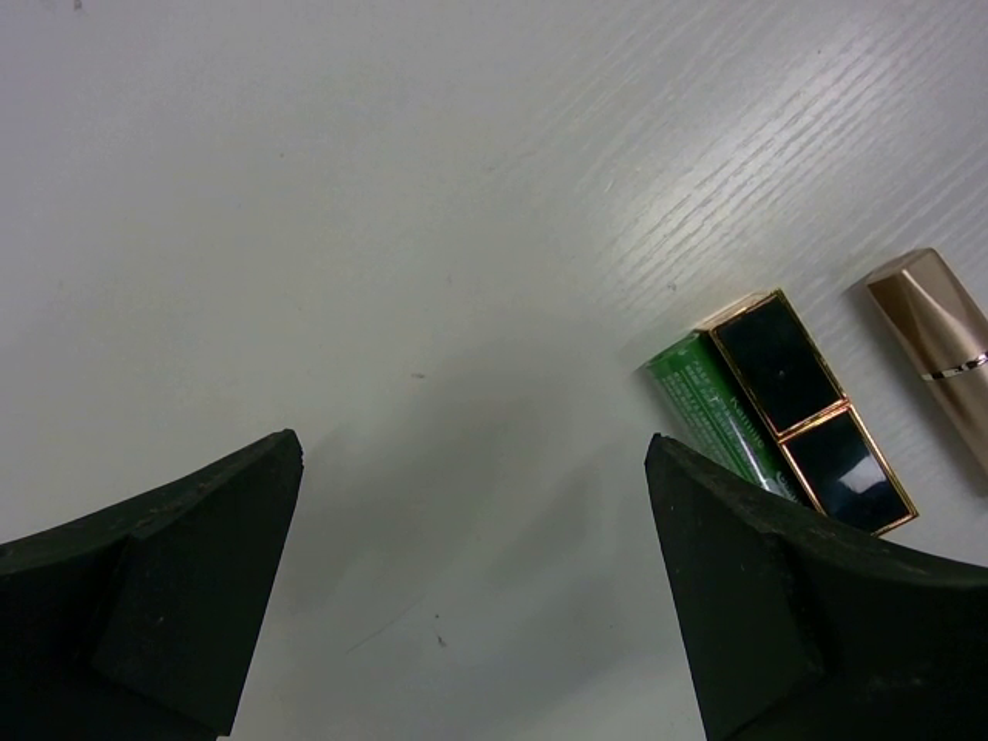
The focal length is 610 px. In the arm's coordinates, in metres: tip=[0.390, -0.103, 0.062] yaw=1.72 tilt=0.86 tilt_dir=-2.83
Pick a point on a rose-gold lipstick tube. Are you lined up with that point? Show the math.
Rose-gold lipstick tube: pixel (933, 332)
Spot straight below the gripper: (508, 422)
Error right in the picture ≈ 0.120 m
Error up in the picture ≈ 0.027 m
Picture right, in the arm's axes = (cos(yaw), sin(yaw)) = (cos(1.72), sin(1.72)) = (-0.149, 0.989)
Picture up, in the arm's axes = (-sin(yaw), cos(yaw)) = (-0.989, -0.149)
Move = error right × picture right + error up × picture up = 0.120 × (-0.149, 0.989) + 0.027 × (-0.989, -0.149) = (-0.045, 0.115) m
Goal = tip + move = (0.390, -0.103) + (-0.045, 0.115) = (0.345, 0.012) m
Length of the move = √((-0.045)² + 0.115²) = 0.123 m
Lined up (within 0.02 m)? 0.123 ≥ 0.02, so no
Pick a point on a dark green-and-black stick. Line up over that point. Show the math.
Dark green-and-black stick: pixel (778, 378)
Spot straight below the gripper: (508, 422)
Error right in the picture ≈ 0.079 m
Error up in the picture ≈ 0.015 m
Picture right, in the arm's axes = (cos(yaw), sin(yaw)) = (cos(1.72), sin(1.72)) = (-0.149, 0.989)
Picture up, in the arm's axes = (-sin(yaw), cos(yaw)) = (-0.989, -0.149)
Move = error right × picture right + error up × picture up = 0.079 × (-0.149, 0.989) + 0.015 × (-0.989, -0.149) = (-0.027, 0.076) m
Goal = tip + move = (0.390, -0.103) + (-0.027, 0.076) = (0.363, -0.027) m
Length of the move = √((-0.027)² + 0.076²) = 0.081 m
Lined up before the move (within 0.02 m)? 0.081 ≥ 0.02, so no
